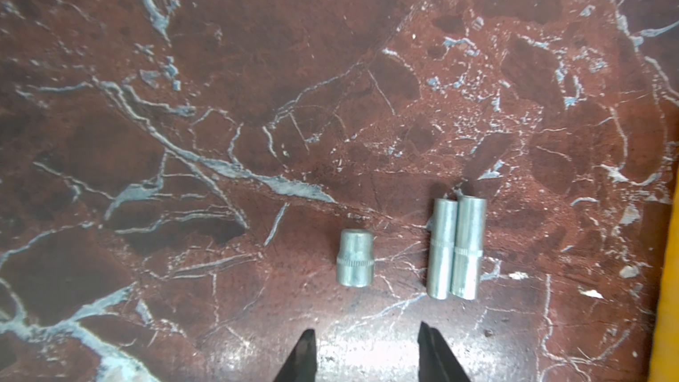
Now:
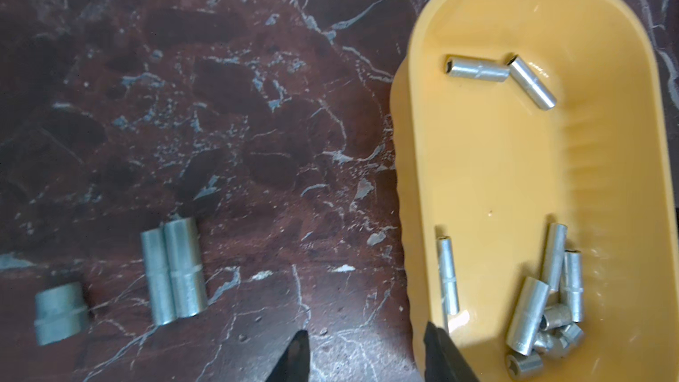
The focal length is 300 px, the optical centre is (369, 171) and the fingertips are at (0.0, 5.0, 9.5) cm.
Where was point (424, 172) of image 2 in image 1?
out of view
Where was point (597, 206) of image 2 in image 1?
out of view
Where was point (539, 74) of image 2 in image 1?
out of view
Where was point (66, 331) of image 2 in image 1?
[363, 279]
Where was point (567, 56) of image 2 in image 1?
out of view
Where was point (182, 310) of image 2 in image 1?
[461, 290]
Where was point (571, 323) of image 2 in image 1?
out of view
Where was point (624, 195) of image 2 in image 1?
out of view
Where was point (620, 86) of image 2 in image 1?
out of view
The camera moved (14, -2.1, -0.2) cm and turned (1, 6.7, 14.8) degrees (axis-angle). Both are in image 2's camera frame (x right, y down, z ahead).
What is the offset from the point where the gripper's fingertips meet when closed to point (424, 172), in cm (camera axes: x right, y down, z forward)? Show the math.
Same point in image 1: out of view, so can't triangulate
Depth by eye ≈ 13.9 cm
Right of the camera = (x − centre x) × depth ÷ focal length = (424 − 369) × 13.9 ÷ 300 = 2.5 cm
Down from the camera = (y − centre y) × depth ÷ focal length = (172 − 171) × 13.9 ÷ 300 = 0.0 cm
From the fingertips = (right, down, depth) − fingertips = (2.5, 0.0, 13.9) − (0.0, 5.0, 9.5) = (2.5, -5.0, 4.4) cm
Would the fingertips close on that exact spot? no
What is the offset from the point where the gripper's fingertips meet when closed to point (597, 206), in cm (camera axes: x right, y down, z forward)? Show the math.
Same point in image 1: out of view, so can't triangulate
Depth by eye ≈ 21.2 cm
Right of the camera ≈ 16.2 cm
Down from the camera ≈ 2.3 cm
From the fingertips = (right, down, depth) − fingertips = (16.2, 2.3, 21.2) − (0.0, 5.0, 9.5) = (16.2, -2.7, 11.7) cm
Would the fingertips close on that exact spot? no
